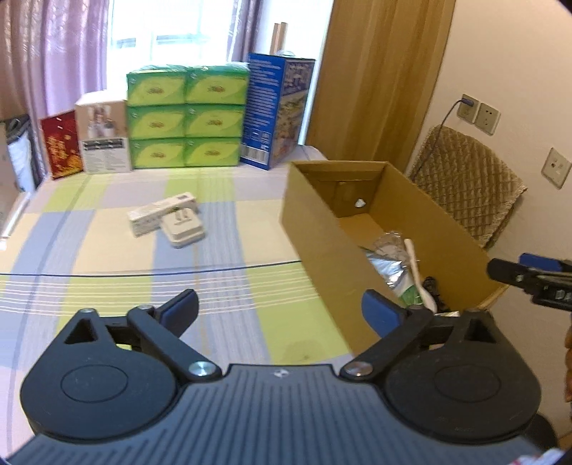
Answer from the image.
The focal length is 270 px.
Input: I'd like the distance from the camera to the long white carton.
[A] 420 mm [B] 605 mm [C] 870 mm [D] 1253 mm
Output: A
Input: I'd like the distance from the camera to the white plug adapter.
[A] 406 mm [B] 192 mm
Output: A
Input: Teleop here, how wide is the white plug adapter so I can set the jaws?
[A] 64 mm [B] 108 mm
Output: A
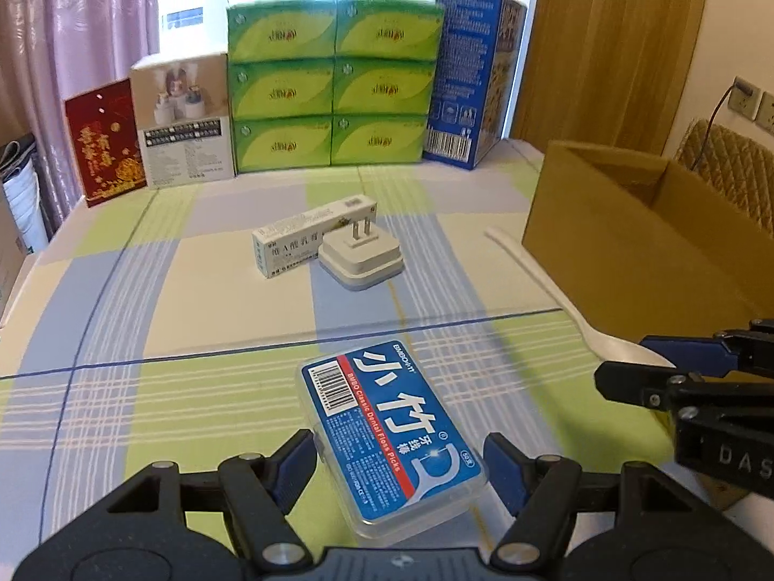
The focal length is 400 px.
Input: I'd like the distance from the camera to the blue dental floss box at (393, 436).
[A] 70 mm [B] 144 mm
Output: B
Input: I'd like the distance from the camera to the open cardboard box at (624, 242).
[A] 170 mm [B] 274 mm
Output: B
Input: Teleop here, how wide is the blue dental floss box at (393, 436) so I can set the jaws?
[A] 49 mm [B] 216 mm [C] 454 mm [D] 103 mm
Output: A
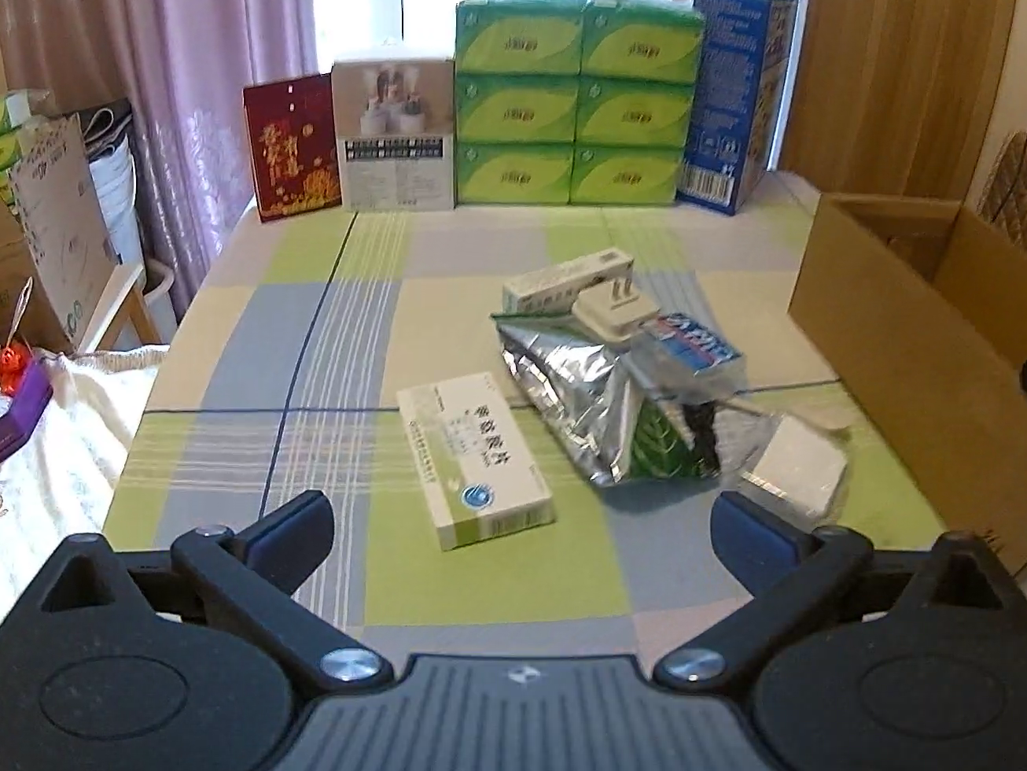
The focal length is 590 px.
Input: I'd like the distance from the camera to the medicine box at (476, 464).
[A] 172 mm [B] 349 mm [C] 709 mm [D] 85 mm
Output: B
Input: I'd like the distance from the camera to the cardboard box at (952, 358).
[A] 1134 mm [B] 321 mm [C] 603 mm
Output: B
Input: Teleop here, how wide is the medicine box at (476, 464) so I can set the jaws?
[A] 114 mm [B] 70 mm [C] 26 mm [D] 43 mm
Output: B
